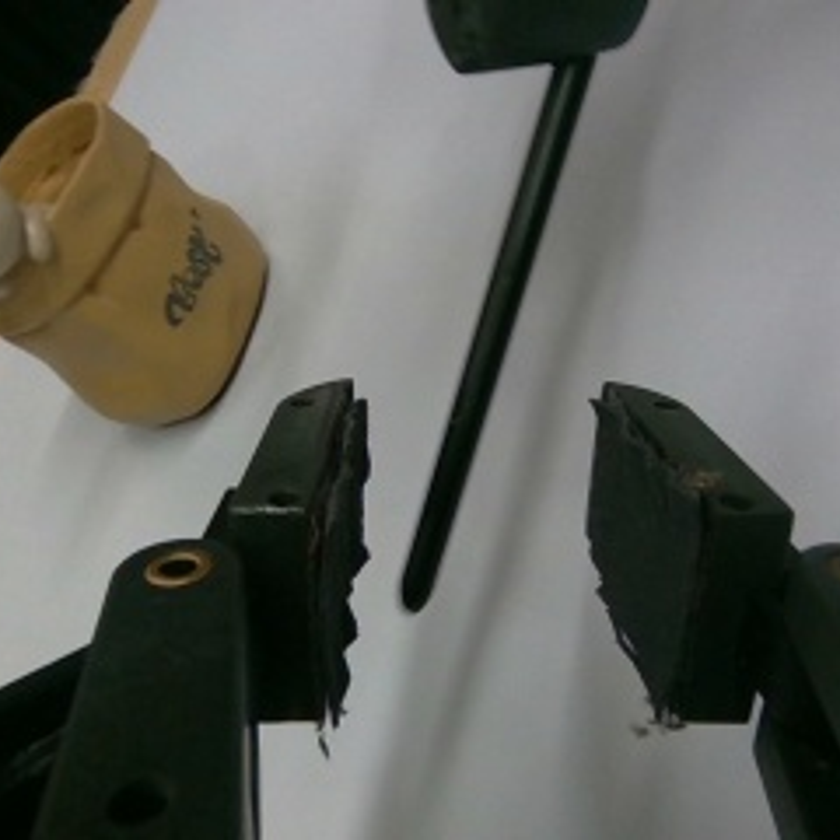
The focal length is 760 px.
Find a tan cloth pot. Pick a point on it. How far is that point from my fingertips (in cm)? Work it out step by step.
Where the fingertips would meet: pixel (470, 471), depth ≈ 11.4 cm
Tan cloth pot: pixel (138, 288), depth ≈ 22.6 cm
Forward = object depth - fingertip depth = 22.6 - 11.4 = 11.2 cm
Right of the fingertips ≈ -8.9 cm
Down from the fingertips ≈ -4.7 cm
Straight-line distance = √(forward² + right² + down²) = √(11.2² + (-8.9)² + (-4.7)²) = 15.1 cm
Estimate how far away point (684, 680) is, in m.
0.08
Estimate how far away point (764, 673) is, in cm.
7.6
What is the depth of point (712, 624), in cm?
7.7
